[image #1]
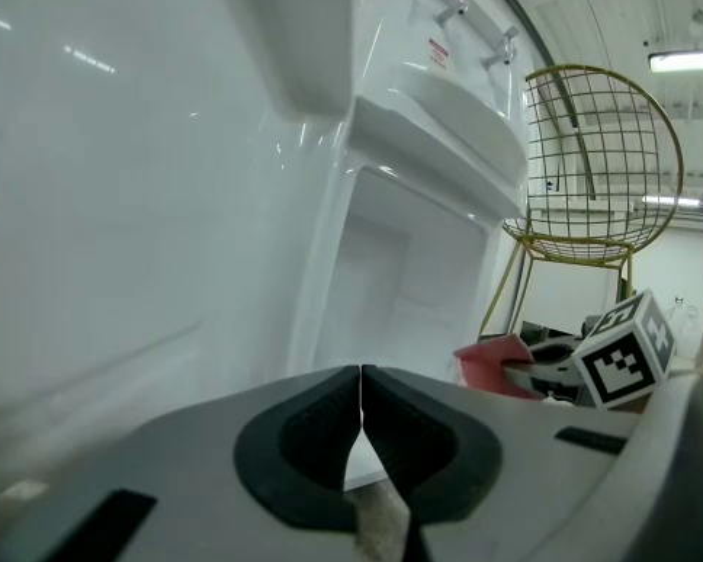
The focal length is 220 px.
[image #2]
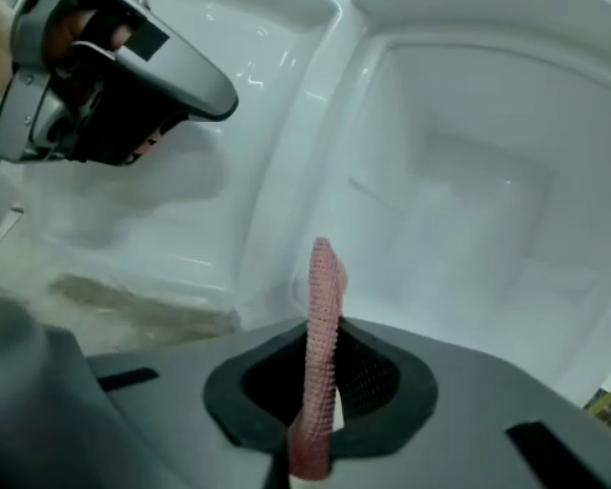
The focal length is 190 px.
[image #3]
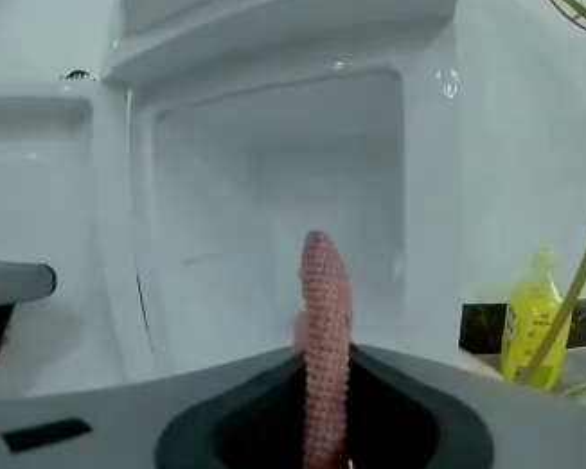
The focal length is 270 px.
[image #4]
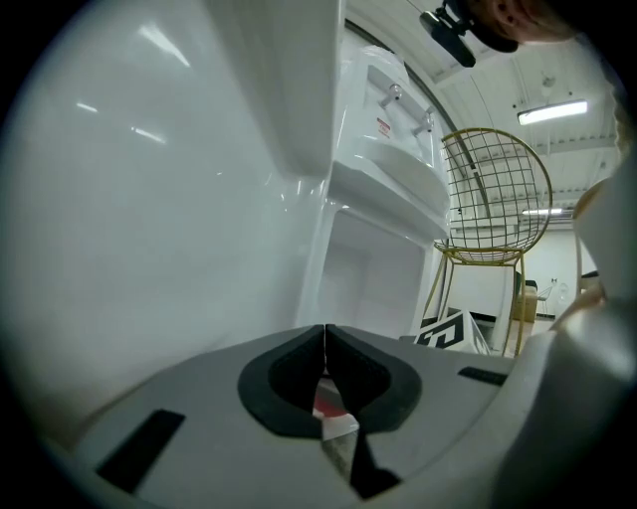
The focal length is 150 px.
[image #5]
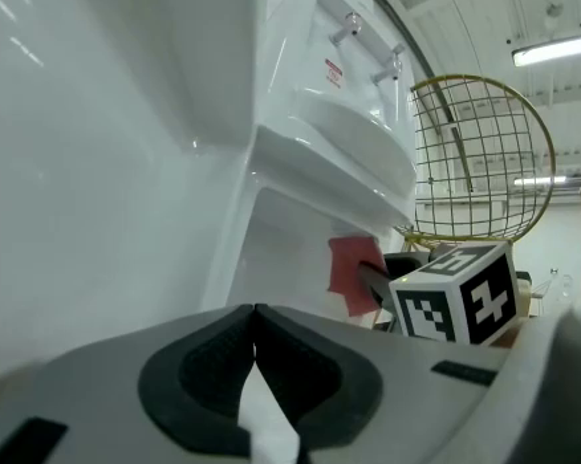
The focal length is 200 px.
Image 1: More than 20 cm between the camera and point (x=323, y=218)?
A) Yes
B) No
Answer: B) No
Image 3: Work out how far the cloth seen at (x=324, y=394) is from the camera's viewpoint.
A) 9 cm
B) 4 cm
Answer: A) 9 cm
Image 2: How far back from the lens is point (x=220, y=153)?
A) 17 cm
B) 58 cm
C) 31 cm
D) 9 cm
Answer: A) 17 cm
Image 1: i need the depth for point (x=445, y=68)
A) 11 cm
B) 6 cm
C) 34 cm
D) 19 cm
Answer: D) 19 cm
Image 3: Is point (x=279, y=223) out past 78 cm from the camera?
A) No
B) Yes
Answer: A) No
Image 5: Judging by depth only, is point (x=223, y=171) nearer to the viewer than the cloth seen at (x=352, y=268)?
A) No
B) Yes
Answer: B) Yes
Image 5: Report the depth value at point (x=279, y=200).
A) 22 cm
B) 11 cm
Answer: A) 22 cm
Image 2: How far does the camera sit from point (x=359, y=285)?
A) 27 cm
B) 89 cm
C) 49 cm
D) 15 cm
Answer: A) 27 cm
